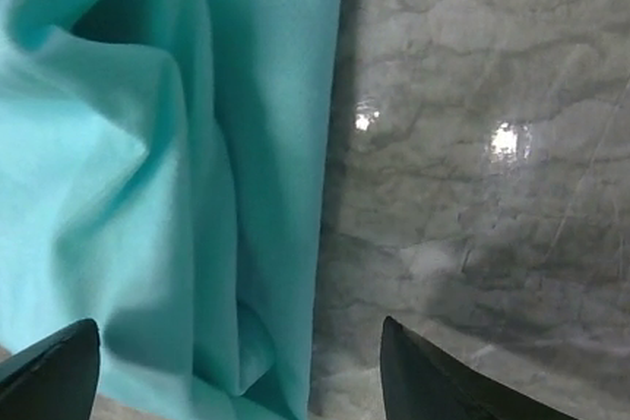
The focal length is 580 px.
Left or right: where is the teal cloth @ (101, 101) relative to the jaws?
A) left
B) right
A)

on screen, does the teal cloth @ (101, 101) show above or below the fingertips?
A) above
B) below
A)

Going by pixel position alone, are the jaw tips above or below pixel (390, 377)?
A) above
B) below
A)

